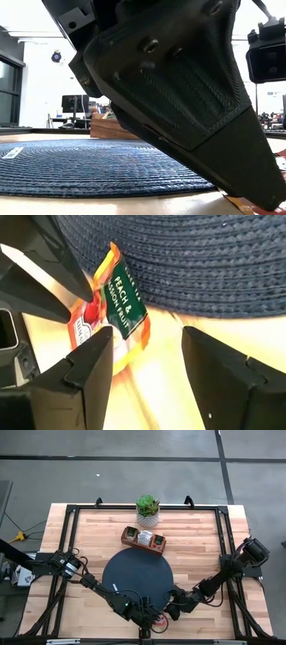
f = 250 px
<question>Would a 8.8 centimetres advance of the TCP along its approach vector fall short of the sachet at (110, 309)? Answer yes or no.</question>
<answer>no</answer>
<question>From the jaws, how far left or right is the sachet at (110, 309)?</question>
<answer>Maybe 2.1 centimetres to the left.</answer>
